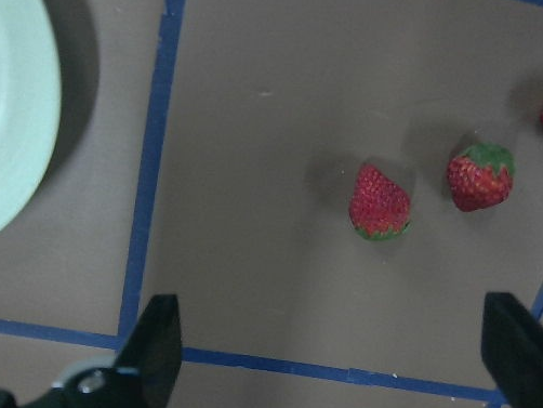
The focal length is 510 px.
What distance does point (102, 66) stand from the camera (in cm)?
24.3

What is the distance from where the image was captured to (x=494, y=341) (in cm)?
13.4

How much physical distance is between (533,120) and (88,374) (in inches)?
9.56

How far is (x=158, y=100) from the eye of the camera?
250mm

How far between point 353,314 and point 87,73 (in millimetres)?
195

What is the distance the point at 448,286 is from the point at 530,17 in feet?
0.495

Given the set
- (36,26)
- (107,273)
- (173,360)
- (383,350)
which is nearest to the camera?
(173,360)

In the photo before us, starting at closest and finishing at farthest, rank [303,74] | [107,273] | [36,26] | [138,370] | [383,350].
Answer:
[138,370] < [36,26] < [303,74] < [107,273] < [383,350]

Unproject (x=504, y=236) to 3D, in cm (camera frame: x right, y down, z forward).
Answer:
(13.1, 1.8, 28.1)

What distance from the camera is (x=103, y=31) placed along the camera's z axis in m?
0.237

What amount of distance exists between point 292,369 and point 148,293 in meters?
0.099

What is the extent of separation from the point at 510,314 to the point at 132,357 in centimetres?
9.2

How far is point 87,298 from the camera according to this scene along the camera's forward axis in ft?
0.959

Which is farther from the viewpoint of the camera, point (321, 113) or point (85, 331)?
point (85, 331)

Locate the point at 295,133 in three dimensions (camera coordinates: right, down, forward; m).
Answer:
(0.012, -0.036, 0.257)

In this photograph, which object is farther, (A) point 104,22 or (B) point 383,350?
(B) point 383,350

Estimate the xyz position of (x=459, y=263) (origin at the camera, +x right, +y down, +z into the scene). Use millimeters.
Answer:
(107, 34, 287)

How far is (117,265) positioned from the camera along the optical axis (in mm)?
284

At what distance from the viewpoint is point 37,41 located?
0.222 meters

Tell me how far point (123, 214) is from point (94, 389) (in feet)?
0.594

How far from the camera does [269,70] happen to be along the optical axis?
24.5 cm

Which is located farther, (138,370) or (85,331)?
(85,331)

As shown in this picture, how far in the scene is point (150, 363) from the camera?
121 mm
